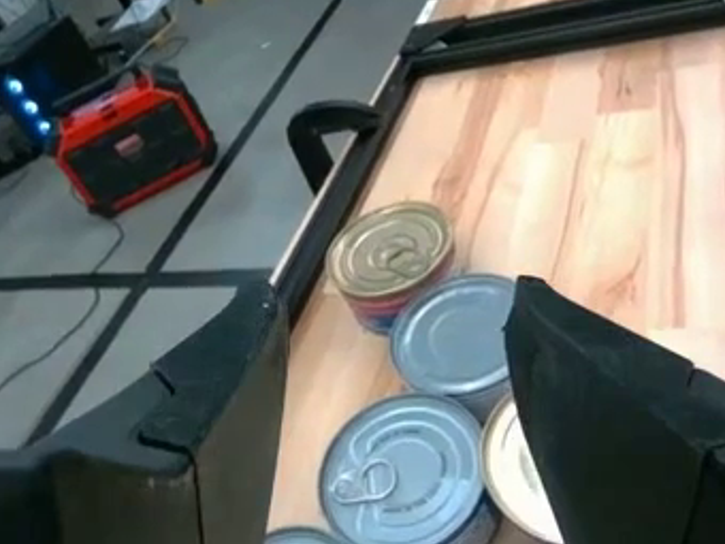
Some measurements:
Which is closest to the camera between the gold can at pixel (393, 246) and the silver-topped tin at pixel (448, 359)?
Pretty sure it's the silver-topped tin.
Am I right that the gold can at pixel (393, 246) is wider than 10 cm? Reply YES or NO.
NO
